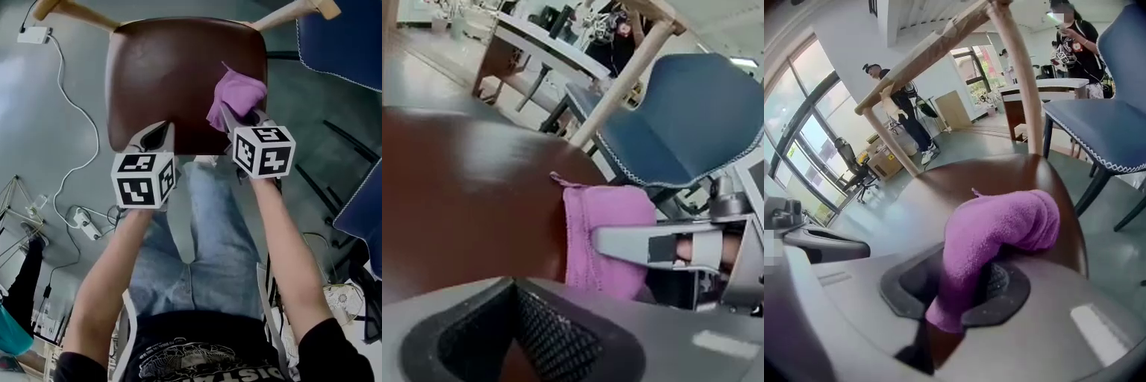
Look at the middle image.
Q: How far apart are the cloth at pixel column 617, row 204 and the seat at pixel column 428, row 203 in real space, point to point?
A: 17.6 centimeters.
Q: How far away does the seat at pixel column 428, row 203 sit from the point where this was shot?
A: 14.4 centimeters.
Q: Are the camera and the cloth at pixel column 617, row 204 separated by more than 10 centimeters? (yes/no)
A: Yes.
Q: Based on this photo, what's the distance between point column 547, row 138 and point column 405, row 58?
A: 134.7 centimeters.
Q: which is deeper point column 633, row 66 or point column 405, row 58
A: Point column 405, row 58.
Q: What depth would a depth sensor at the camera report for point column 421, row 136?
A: 17.5 centimeters.
